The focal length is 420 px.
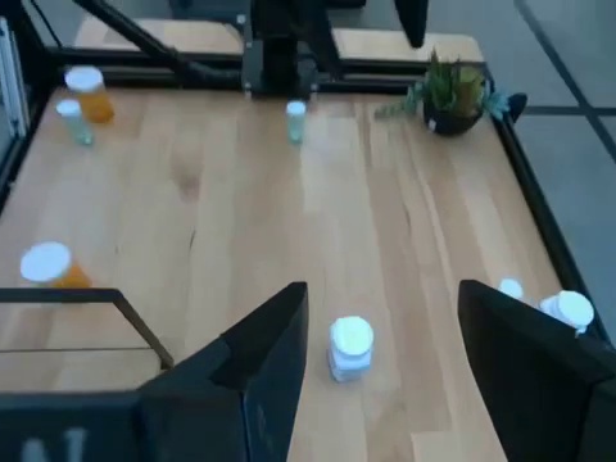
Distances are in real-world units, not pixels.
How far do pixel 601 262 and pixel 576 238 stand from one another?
0.422 ft

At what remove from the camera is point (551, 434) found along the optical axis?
6.4 centimetres

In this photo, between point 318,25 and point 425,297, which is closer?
point 318,25

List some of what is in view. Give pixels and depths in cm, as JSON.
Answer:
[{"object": "green potted plant", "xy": [453, 94], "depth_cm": 61.1}]

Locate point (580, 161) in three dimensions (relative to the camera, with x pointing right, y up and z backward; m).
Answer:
(1.279, 0.329, -1.830)

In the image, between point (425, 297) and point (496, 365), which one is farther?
point (425, 297)

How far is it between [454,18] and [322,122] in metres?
2.296

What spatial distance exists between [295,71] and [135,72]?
255 millimetres

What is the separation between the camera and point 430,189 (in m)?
0.609

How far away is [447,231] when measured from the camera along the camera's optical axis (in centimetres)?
56.9

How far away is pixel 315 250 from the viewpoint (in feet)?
1.787

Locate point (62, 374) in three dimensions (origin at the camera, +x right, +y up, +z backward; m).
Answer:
(-0.227, -0.133, -0.411)

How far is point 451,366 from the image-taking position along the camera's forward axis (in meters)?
0.467

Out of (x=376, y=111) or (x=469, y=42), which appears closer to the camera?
(x=376, y=111)

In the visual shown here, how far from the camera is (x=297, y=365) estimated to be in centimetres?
9.2

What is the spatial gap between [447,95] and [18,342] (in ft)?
2.053

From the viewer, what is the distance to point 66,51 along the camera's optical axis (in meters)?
0.683

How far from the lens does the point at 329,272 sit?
1.735ft
